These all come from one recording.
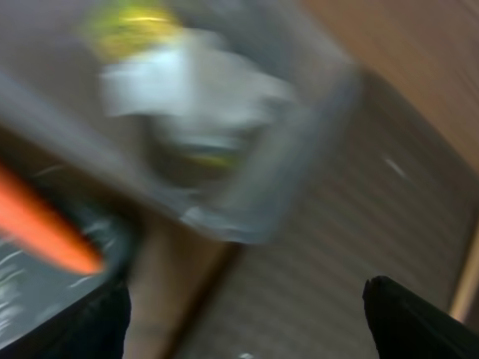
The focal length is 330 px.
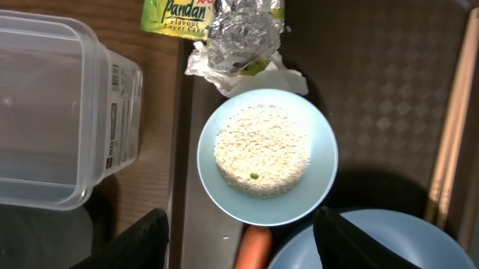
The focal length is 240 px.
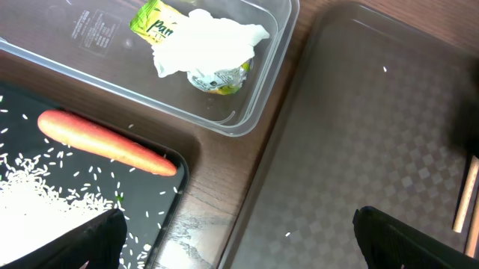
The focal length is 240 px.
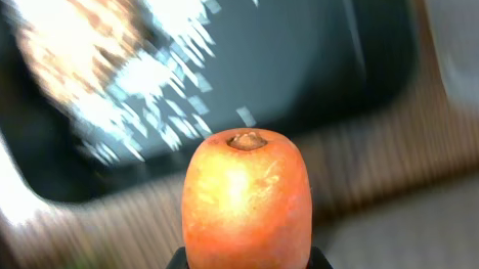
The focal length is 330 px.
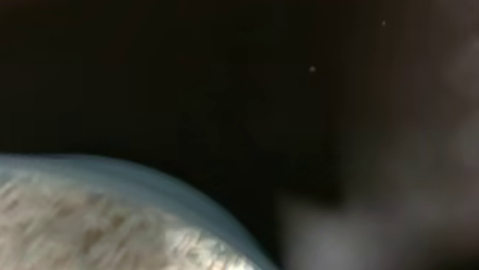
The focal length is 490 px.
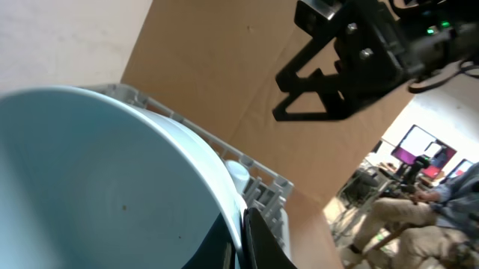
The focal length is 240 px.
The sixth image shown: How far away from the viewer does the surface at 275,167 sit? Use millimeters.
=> around 807 mm
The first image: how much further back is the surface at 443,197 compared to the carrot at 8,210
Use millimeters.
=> around 146 mm
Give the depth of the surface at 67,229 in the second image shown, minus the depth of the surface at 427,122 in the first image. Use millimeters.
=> -77 mm
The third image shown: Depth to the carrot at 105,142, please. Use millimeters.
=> around 234 mm
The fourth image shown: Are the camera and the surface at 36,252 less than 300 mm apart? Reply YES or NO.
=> YES
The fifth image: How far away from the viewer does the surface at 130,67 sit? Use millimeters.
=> around 107 mm
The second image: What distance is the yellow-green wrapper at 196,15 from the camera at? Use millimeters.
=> around 218 mm
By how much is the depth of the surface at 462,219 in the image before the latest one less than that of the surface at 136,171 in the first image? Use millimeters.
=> 132 mm
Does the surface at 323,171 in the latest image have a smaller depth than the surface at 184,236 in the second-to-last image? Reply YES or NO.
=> NO
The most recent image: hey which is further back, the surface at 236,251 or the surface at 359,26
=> the surface at 359,26
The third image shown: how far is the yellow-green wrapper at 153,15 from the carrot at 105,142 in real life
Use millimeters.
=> around 140 mm
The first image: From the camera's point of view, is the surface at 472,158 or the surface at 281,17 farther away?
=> the surface at 472,158
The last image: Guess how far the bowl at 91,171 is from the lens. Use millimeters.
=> around 125 mm
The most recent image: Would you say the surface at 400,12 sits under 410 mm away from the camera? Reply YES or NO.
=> YES
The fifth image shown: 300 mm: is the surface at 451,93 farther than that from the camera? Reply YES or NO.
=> NO
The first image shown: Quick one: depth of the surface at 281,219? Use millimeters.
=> around 284 mm
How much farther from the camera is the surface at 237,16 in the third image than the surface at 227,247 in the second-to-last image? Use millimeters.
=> 140 mm
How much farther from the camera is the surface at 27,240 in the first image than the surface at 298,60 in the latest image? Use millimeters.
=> 35 mm
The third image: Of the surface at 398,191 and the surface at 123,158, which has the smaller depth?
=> the surface at 123,158
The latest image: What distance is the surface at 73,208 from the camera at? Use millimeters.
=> around 125 mm
